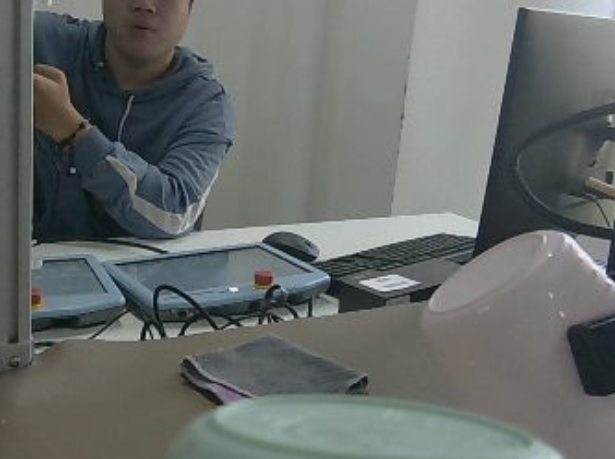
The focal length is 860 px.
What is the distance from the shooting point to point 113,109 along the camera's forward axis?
64.91 inches

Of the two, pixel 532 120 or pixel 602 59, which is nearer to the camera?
pixel 532 120

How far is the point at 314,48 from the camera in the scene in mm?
2628

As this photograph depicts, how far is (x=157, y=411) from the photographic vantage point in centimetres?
68.9

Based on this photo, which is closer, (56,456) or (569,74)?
(56,456)

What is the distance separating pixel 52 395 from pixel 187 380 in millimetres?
116

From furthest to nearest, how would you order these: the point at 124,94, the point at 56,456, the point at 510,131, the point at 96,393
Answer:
the point at 124,94, the point at 510,131, the point at 96,393, the point at 56,456

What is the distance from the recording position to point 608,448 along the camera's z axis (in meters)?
0.33

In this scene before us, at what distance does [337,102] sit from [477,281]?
7.457 feet

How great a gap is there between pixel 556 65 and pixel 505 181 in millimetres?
159

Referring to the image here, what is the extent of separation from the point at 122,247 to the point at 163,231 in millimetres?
102

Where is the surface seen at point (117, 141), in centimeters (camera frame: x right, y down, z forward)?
(-36.9, -17.2, 165.5)

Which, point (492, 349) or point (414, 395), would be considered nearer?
point (492, 349)

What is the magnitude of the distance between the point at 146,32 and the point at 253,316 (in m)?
0.63

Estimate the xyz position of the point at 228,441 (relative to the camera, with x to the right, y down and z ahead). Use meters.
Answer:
(-0.009, 0.023, 0.093)

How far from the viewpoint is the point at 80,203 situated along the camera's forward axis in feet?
5.04

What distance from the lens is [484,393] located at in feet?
1.10

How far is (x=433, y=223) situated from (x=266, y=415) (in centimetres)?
164.4

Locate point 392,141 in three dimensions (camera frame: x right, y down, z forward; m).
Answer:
(0.242, -0.254, 2.477)

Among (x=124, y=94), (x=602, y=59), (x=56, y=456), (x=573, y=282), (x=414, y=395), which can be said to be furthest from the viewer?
(x=124, y=94)

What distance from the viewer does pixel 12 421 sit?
0.65m

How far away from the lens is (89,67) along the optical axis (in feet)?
5.40

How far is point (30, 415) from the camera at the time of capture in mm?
661
